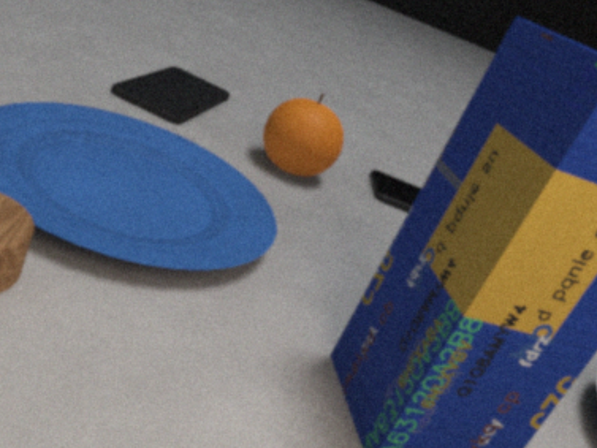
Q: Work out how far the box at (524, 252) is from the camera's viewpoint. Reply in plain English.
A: Estimated at 263 millimetres.
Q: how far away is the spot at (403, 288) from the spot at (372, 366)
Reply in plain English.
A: approx 42 millimetres
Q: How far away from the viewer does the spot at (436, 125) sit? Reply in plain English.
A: Roughly 1072 millimetres from the viewpoint.
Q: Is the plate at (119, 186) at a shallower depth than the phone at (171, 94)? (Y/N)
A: Y
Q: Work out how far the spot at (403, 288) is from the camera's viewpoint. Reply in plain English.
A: 321 millimetres or so.
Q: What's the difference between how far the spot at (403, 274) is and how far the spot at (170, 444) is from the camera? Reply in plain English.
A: About 54 millimetres further away.
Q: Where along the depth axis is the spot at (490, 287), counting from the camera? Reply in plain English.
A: Close to 268 millimetres.
